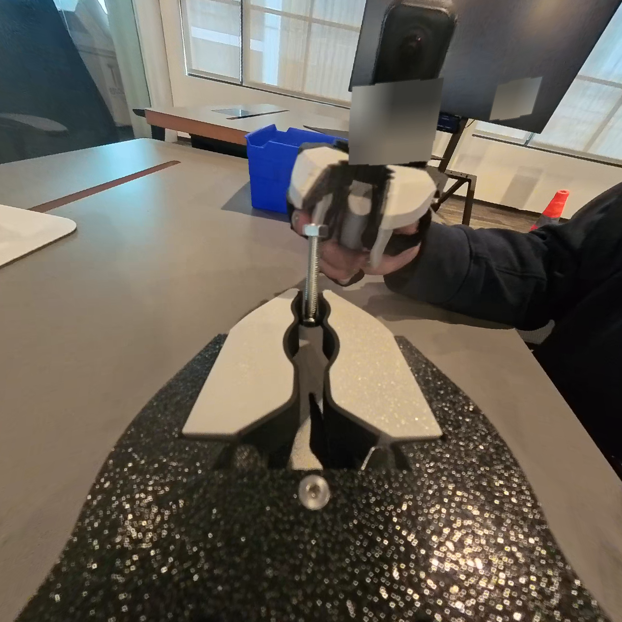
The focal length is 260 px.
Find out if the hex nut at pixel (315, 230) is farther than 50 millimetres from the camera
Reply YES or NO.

YES.

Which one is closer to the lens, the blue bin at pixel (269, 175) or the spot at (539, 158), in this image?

blue bin at pixel (269, 175)

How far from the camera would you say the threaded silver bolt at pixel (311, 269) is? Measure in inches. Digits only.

4.6

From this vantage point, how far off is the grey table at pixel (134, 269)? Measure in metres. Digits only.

0.269

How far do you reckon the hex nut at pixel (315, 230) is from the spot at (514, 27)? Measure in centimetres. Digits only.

301.3

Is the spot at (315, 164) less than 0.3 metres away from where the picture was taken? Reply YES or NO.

YES.

